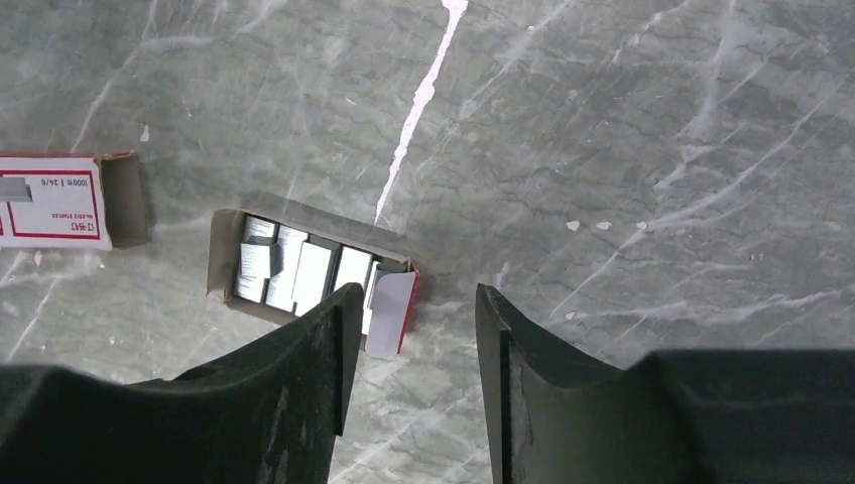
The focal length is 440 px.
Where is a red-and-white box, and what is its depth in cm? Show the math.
Location: (73, 206)
Opposite edges: (73, 155), (74, 247)
Span in pixels = √((74 − 73)² + (247 − 155)²) = 92 px
Actual span ≈ 3.7 cm
Distance = focal length × actual span / span in pixels = 440 × 3.7 / 92 = 17.7 cm
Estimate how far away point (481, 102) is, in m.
0.16
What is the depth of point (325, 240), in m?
0.17
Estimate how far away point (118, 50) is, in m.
0.17
